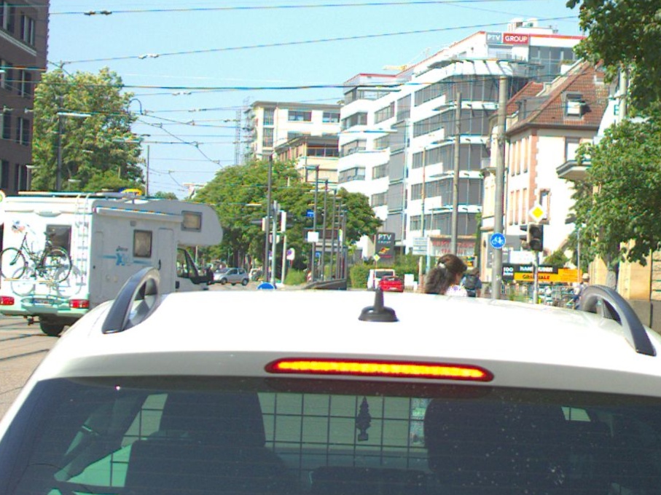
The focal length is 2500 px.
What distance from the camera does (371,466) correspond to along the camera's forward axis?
375cm

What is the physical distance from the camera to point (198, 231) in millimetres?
53390

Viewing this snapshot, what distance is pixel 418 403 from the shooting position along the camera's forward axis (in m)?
3.98

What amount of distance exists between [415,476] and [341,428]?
0.17 meters

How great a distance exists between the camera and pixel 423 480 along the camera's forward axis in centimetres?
384

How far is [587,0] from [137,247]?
22995 millimetres

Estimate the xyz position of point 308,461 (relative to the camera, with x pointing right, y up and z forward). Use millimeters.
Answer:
(-33, -323, 3785)

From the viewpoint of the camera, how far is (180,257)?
174 feet

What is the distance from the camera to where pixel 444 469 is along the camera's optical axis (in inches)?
148

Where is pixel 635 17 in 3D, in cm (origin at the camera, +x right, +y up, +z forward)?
(355, 267, 2905)

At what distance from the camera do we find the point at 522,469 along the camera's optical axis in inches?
149

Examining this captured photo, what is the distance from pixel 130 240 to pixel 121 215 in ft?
2.01

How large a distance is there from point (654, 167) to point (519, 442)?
157 feet

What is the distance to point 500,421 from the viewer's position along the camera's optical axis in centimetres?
391

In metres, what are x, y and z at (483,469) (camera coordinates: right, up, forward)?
(0.23, -0.34, 3.77)

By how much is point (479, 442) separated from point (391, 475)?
0.74ft

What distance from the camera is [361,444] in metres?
3.93
